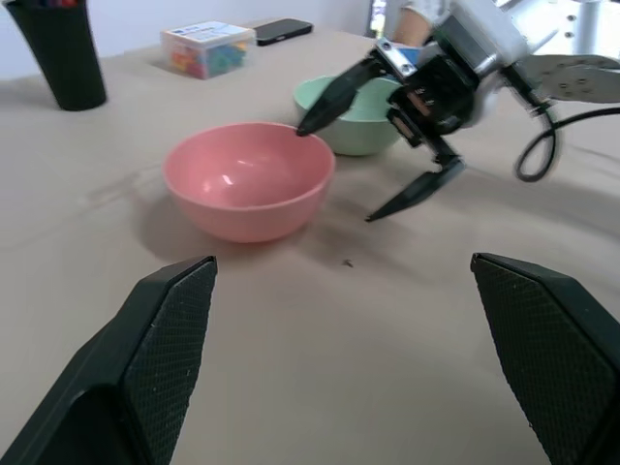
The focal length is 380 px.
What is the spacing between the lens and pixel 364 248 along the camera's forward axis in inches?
11.73

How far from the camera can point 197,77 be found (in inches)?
23.78

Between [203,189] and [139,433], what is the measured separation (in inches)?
11.44

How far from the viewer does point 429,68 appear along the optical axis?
0.803ft

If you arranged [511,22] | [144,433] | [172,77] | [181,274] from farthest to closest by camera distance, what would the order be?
[172,77], [511,22], [181,274], [144,433]

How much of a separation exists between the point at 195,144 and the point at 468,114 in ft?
0.71

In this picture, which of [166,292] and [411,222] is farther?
[411,222]

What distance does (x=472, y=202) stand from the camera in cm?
34.1

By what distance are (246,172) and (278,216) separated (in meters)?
0.12

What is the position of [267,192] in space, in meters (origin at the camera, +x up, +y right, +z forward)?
(0.039, -0.039, 0.347)

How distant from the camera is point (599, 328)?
2.48 inches

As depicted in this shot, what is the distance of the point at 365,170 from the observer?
38.0 centimetres

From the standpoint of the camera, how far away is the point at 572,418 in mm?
65

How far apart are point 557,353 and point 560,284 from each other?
0.01 metres

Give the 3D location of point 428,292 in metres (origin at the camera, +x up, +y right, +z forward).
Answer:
(-0.039, 0.082, 0.265)

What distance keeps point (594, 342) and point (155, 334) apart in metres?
0.07

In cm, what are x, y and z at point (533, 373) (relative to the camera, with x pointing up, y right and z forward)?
(-2.8, 4.4, 7.6)

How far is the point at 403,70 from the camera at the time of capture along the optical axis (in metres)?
0.26

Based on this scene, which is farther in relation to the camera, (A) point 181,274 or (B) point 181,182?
(B) point 181,182

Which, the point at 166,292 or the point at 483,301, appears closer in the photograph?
the point at 166,292

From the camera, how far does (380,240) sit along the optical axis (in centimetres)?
30.4

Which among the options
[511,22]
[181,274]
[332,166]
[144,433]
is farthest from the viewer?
[332,166]

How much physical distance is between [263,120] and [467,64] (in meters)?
0.29
